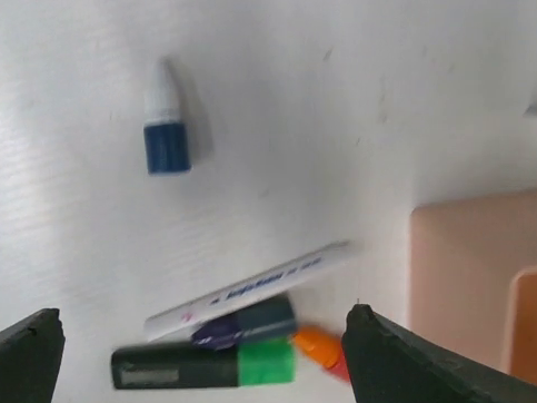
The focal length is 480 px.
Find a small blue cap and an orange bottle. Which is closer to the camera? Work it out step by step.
Small blue cap: pixel (166, 136), depth ≈ 22.1 cm
Orange bottle: pixel (316, 342), depth ≈ 27.0 cm
Comparison: 22.1 < 27.0
Closer: small blue cap
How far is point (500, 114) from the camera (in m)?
0.244
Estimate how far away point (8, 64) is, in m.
0.222
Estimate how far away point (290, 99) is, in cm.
23.6
